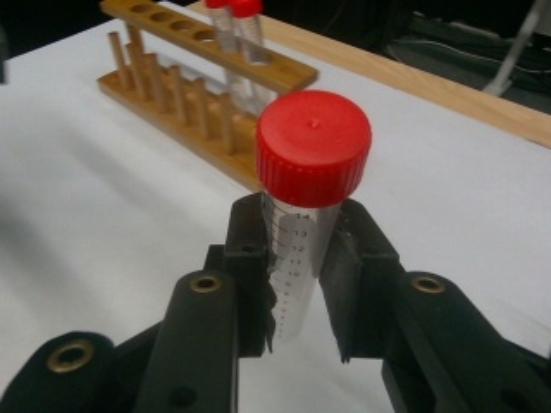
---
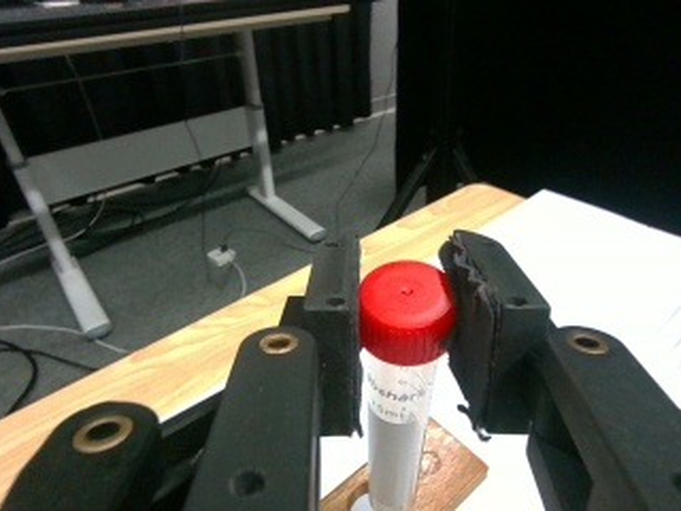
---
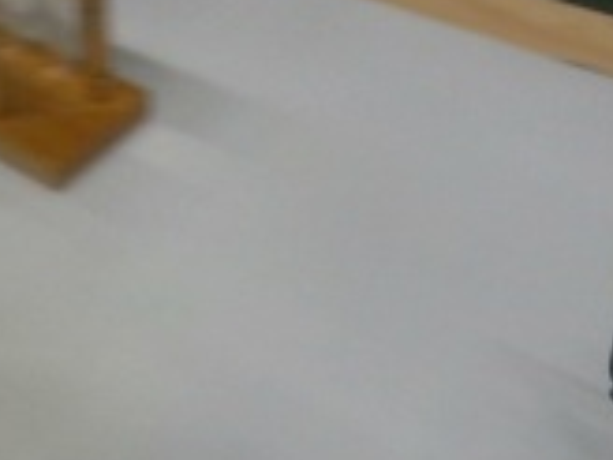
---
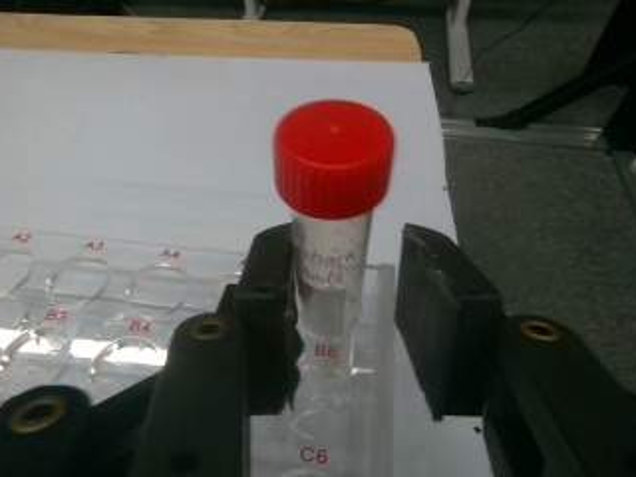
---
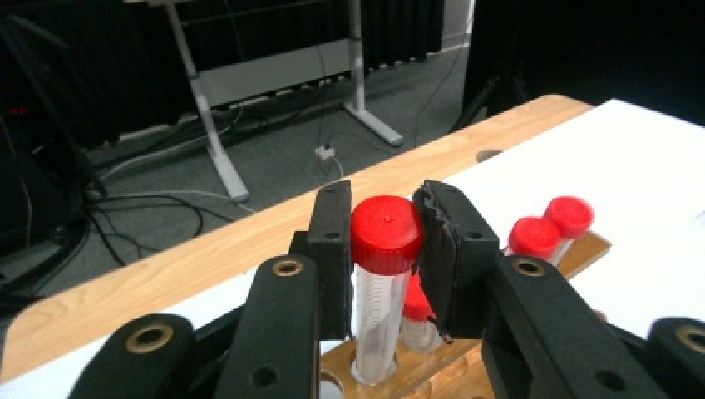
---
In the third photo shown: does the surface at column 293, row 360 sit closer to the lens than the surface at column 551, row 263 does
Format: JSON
{"estimate": true}
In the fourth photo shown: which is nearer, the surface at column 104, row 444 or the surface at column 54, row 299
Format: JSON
{"estimate": "surface at column 104, row 444"}
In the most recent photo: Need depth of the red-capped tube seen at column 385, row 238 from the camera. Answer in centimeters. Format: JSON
{"estimate_cm": 8.1}
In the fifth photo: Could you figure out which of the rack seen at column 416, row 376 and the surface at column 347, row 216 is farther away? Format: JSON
{"estimate": "rack seen at column 416, row 376"}
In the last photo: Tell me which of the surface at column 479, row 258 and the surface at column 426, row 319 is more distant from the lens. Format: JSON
{"estimate": "surface at column 426, row 319"}
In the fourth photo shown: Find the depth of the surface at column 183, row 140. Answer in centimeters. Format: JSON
{"estimate_cm": 26.4}
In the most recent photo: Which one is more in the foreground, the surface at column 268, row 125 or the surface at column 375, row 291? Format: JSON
{"estimate": "surface at column 375, row 291"}
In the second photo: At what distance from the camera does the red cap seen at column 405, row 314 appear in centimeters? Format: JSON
{"estimate_cm": 8.1}
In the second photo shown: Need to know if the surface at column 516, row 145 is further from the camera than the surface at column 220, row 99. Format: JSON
{"estimate": false}
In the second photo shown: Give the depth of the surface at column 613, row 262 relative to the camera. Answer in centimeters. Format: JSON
{"estimate_cm": 43.3}
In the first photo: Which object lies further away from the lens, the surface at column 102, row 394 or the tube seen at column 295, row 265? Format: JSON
{"estimate": "tube seen at column 295, row 265"}
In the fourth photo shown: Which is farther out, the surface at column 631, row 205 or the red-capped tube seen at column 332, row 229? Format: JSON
{"estimate": "surface at column 631, row 205"}
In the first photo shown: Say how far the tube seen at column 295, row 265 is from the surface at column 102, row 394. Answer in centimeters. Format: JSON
{"estimate_cm": 4.7}
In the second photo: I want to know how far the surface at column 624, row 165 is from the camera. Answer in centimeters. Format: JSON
{"estimate_cm": 104.1}
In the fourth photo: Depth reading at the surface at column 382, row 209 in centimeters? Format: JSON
{"estimate_cm": 23.0}
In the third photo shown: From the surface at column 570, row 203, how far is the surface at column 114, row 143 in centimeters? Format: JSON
{"estimate_cm": 19.7}
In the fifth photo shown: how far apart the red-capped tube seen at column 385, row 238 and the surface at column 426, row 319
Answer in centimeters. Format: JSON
{"estimate_cm": 8.2}
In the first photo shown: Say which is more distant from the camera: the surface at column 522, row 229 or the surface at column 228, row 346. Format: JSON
{"estimate": "surface at column 522, row 229"}
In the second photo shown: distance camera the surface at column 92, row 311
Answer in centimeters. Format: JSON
{"estimate_cm": 133.8}
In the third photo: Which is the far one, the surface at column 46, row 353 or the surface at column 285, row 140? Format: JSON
{"estimate": "surface at column 285, row 140"}
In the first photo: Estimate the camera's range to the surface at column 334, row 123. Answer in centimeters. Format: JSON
{"estimate_cm": 6.3}
